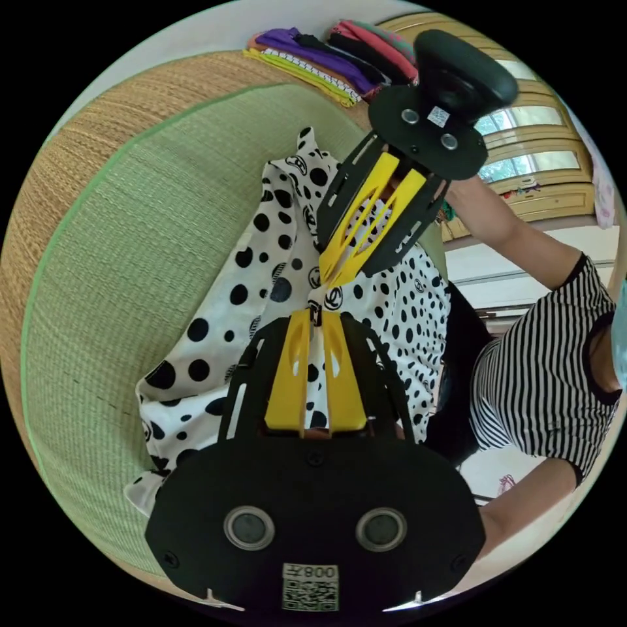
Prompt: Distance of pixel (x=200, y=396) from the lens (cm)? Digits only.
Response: 12.0

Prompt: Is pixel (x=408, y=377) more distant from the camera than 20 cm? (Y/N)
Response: Y.

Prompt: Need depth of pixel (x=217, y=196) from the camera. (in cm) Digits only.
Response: 14.3

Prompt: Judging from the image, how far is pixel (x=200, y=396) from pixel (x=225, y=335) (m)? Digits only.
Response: 0.056

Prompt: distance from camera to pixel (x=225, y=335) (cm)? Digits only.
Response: 14.9

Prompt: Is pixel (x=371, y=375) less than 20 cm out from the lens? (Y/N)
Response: Y.

